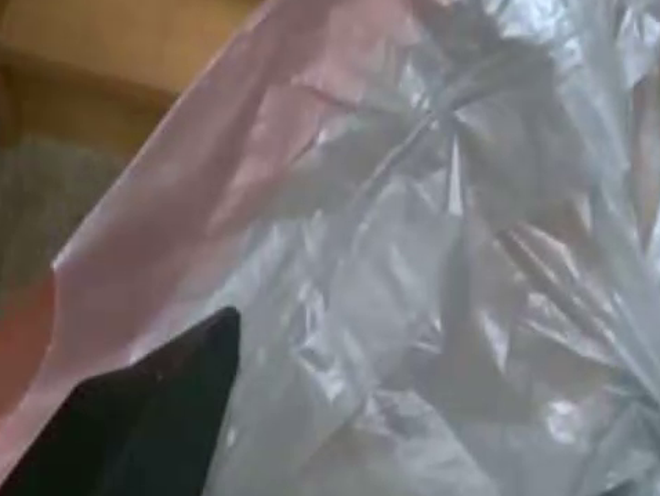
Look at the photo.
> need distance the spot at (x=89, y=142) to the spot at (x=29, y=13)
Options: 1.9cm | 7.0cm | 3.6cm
7.0cm
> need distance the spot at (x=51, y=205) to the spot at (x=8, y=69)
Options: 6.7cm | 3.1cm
6.7cm
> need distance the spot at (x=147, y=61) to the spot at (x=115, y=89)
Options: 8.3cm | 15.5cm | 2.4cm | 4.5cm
2.4cm
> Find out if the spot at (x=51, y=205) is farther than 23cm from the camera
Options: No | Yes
Yes
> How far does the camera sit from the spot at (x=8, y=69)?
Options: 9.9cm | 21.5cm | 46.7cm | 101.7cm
46.7cm
